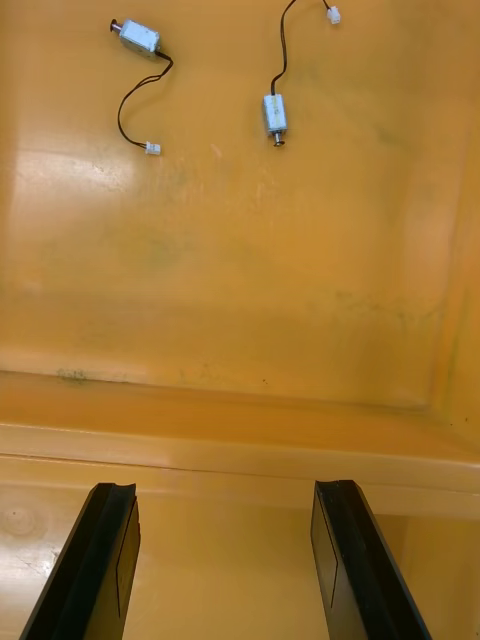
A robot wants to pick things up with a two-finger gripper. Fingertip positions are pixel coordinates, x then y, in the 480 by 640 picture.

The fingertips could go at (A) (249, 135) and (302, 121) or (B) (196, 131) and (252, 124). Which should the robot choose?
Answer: A

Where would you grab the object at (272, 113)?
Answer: [[246, 127], [301, 119]]

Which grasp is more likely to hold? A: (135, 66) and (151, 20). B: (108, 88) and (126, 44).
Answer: A

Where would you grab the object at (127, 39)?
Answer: [[123, 67], [148, 13]]

